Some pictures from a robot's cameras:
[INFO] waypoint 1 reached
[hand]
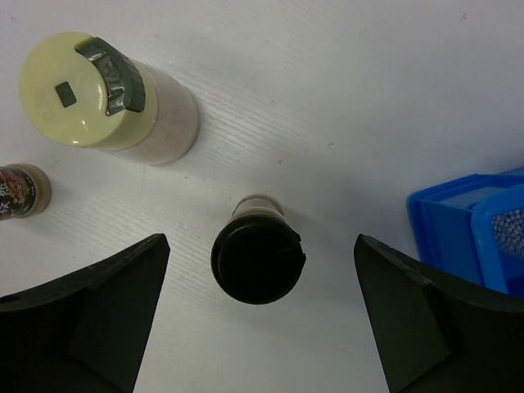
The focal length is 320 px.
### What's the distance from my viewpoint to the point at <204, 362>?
The camera is 25.4 cm from the point at <204, 362>.

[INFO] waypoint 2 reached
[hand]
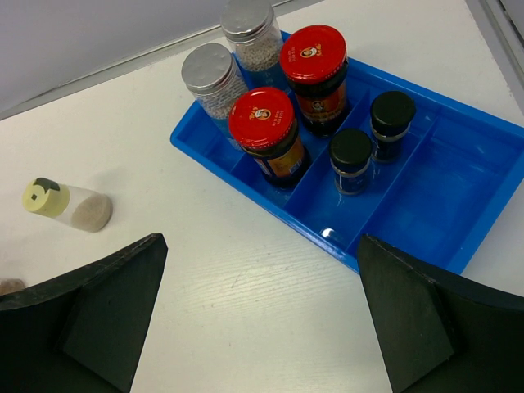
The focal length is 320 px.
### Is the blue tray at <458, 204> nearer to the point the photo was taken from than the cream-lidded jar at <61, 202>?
yes

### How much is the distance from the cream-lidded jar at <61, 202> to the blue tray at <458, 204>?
Around 49.3 cm, point to point.

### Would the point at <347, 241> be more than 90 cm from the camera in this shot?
no

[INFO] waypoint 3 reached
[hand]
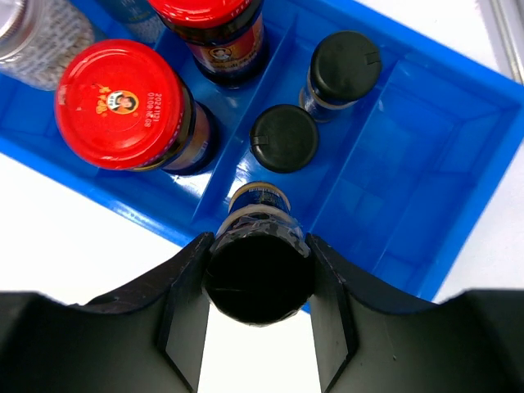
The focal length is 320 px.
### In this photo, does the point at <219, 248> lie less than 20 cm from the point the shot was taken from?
yes

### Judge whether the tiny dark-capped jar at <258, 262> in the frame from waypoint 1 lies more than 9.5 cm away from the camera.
yes

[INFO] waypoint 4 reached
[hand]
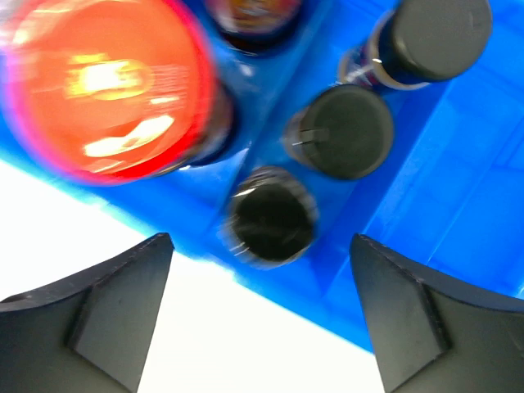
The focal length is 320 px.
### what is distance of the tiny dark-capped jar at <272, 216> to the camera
13.7 cm, roughly.

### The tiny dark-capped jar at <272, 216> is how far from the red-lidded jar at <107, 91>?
Around 7.7 cm.

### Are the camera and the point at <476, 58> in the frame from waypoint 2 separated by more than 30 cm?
yes

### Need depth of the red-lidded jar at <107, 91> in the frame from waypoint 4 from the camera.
Depth: 10.2 cm.

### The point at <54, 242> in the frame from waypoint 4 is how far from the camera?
The point at <54, 242> in the frame from waypoint 4 sits about 25.9 cm away.

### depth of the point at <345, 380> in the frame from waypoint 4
I'd estimate 27.2 cm.

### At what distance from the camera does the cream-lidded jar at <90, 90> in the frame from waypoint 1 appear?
Roughly 13.0 cm from the viewpoint.

